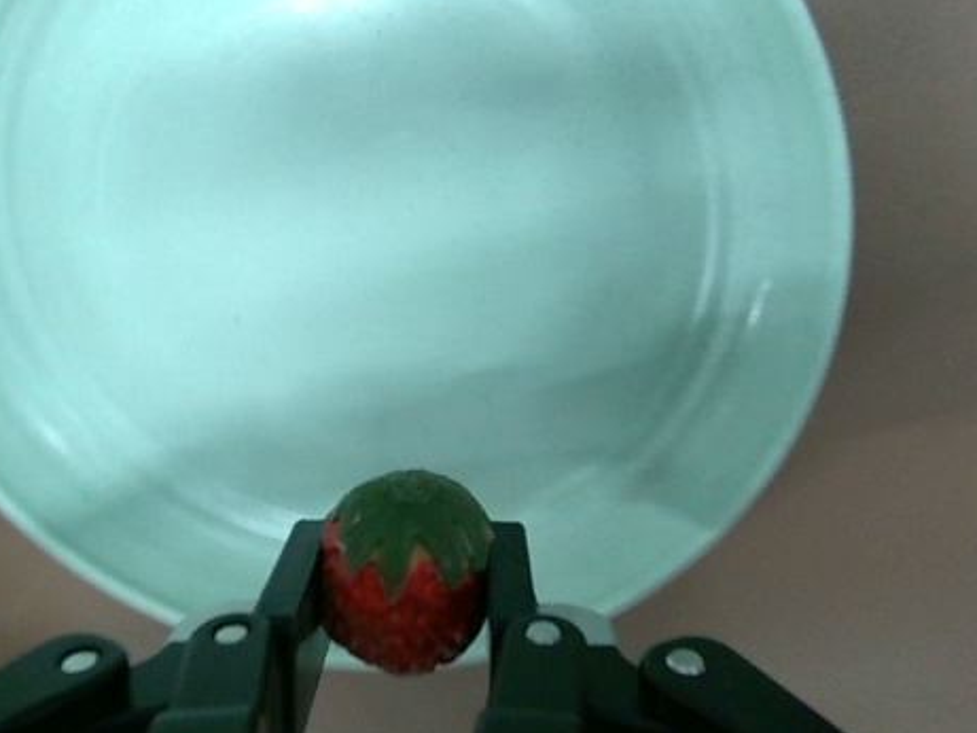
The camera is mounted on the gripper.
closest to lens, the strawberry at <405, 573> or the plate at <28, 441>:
The strawberry
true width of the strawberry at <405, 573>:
0.027 m
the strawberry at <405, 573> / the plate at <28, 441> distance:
0.105 m
